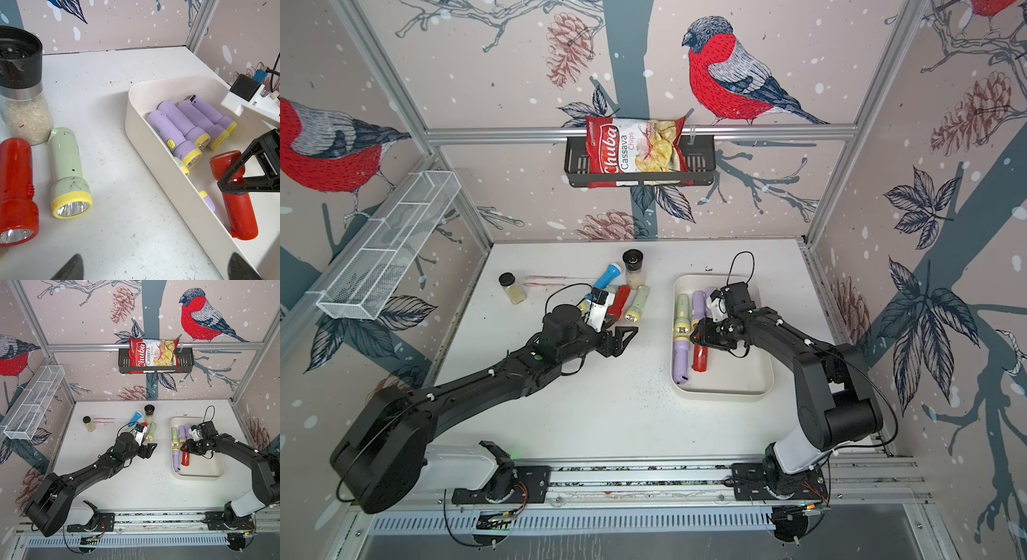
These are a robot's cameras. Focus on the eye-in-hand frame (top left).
approach-axis distance from the fingertips to the red flashlight at pixel [240, 212] (inches) = 5.2
required lateral move for the red flashlight at pixel [240, 212] = right
